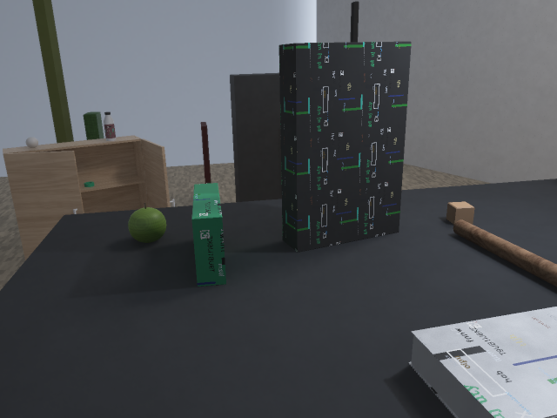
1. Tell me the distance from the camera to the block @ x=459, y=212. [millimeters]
Approximately 776 mm.
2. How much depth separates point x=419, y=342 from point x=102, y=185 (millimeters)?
I'd say 2041 mm.
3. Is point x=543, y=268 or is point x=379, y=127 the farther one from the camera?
I'd go with point x=379, y=127.
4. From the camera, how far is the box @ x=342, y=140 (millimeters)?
Roughly 664 mm.
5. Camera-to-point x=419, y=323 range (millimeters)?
I'd estimate 498 mm.
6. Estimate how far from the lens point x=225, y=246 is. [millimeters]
Depth: 716 mm.
